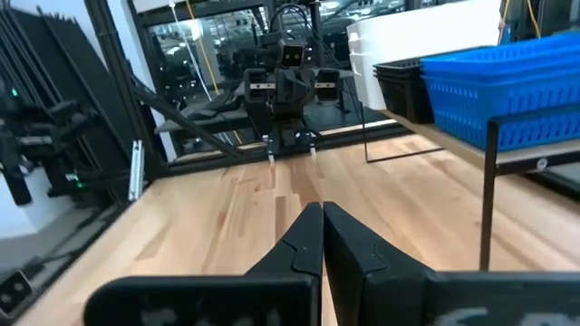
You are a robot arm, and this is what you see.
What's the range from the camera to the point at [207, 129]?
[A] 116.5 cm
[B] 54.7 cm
A
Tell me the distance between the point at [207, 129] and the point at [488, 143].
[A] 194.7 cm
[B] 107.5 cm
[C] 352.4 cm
B
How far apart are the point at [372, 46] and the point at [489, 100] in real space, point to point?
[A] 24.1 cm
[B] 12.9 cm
A
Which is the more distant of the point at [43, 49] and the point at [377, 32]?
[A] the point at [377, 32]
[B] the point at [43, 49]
B
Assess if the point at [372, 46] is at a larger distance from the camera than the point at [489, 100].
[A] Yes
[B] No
A
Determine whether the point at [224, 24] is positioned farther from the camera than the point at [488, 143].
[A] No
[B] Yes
B
